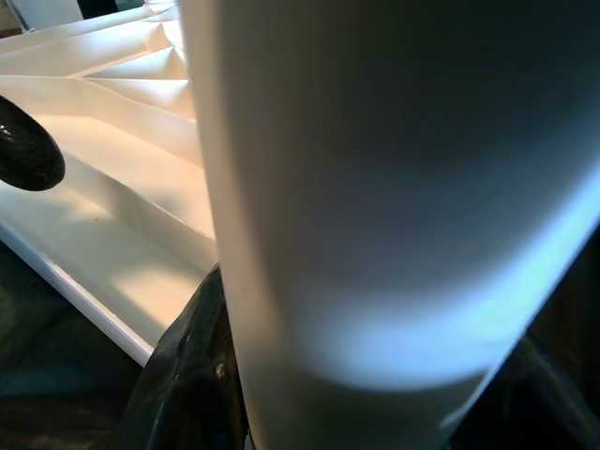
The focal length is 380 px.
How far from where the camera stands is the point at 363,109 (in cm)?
4.1

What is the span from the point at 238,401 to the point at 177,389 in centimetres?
1.2

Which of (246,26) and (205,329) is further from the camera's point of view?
(205,329)

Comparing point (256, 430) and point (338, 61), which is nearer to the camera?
point (338, 61)

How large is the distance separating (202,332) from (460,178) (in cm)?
4.8

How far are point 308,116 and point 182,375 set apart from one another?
0.044 metres

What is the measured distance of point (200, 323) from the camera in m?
0.066

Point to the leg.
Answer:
(375,187)

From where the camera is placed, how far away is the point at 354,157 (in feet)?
0.144

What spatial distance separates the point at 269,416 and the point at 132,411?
21 millimetres

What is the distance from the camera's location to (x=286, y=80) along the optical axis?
0.042 meters

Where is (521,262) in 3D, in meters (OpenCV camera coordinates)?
(0.031, 0.006, 0.052)

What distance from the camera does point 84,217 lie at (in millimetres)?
200

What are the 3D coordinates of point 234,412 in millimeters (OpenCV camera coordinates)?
(-11, 32, 63)

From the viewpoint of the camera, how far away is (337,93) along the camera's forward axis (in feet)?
0.135

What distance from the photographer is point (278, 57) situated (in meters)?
0.041

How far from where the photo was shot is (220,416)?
6.2cm
